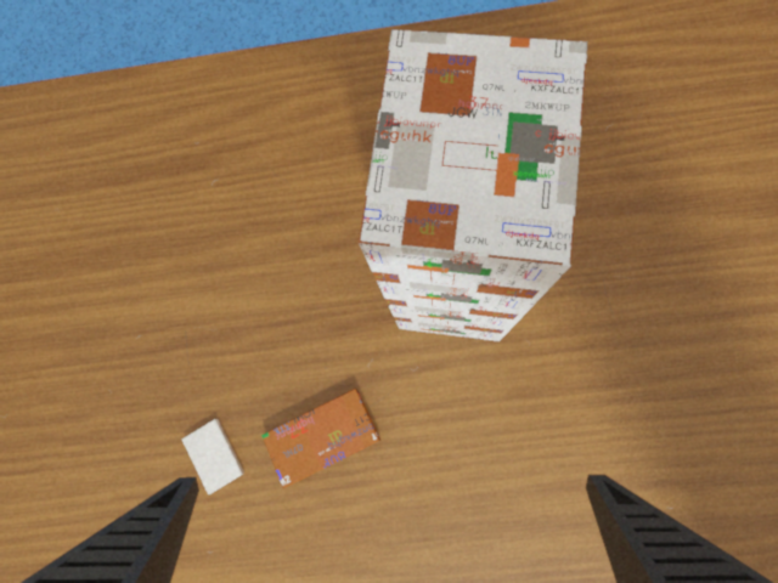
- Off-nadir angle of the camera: 13 degrees
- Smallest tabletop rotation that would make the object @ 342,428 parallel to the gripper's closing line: 26 degrees
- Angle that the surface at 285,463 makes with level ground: 0 degrees
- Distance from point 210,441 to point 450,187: 12.9 in
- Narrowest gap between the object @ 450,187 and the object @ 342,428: 2.4 in
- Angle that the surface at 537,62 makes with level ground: 0 degrees
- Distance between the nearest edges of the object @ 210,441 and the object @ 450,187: 6.7 in
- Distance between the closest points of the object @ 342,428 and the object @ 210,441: 1.1 in
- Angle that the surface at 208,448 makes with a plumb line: 90 degrees
